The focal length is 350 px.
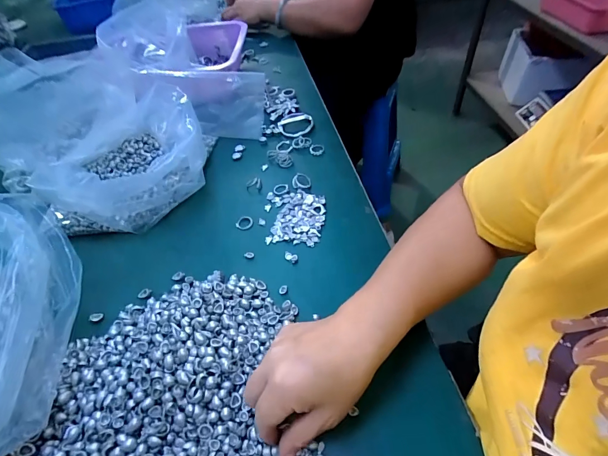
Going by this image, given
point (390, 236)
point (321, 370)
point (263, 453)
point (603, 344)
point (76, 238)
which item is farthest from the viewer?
point (390, 236)

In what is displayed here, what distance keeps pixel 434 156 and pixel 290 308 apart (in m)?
1.266

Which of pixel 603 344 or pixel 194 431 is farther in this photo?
pixel 194 431

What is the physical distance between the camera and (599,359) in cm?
17.5

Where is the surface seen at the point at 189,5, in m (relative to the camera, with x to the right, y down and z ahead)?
(-0.239, -0.466, 0.725)

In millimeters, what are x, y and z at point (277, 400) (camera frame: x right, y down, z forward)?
(-18, 120, 241)

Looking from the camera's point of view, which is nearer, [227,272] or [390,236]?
[227,272]

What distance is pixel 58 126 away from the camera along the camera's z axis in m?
0.541

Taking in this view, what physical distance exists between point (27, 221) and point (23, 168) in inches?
6.43

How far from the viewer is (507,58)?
1.287m

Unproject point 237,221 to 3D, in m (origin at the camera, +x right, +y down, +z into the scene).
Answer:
(-0.087, -0.008, 0.458)

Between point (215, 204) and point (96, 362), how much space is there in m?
0.235

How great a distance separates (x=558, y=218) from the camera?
21.2cm

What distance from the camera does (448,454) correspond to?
10.77 inches

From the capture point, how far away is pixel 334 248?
0.425 metres

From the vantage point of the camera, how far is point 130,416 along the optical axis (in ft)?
0.976

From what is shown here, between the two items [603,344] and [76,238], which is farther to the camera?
[76,238]

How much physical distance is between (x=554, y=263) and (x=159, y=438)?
31.8cm

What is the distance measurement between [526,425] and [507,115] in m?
1.494

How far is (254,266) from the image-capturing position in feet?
1.342

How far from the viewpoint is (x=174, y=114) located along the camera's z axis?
0.479m

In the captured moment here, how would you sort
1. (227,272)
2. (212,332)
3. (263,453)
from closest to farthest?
1. (263,453)
2. (212,332)
3. (227,272)

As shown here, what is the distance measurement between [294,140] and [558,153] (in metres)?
0.382
